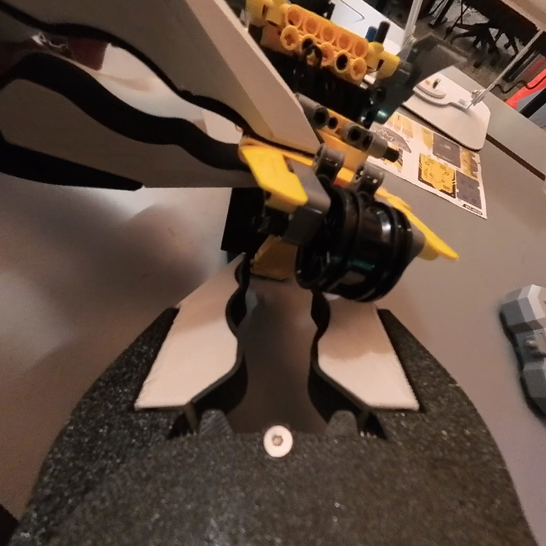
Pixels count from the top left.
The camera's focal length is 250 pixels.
- What's the depth of the spot at (249, 307) in this frame? Roughly is fine. Don't use digits.
- Seventeen centimetres
- how far away is the spot at (176, 365) from the camera in this shot
Roughly is fine. Don't use digits.
- Seven centimetres
- I need the actual distance from the spot at (13, 492) to the spot at (73, 220), not the on-screen one. Roughly is fine. Don't use digits.
- Fourteen centimetres
- Find the depth of the spot at (13, 492). Roughly is fine. Don't use digits.
- Eleven centimetres
- Need depth of the spot at (89, 208) from the camera. Roughly is fine. Don't use digits.
- Eighteen centimetres
- Figure out whether the spot at (377, 195) or the spot at (73, 220) is nearer the camera.
- The spot at (377, 195)
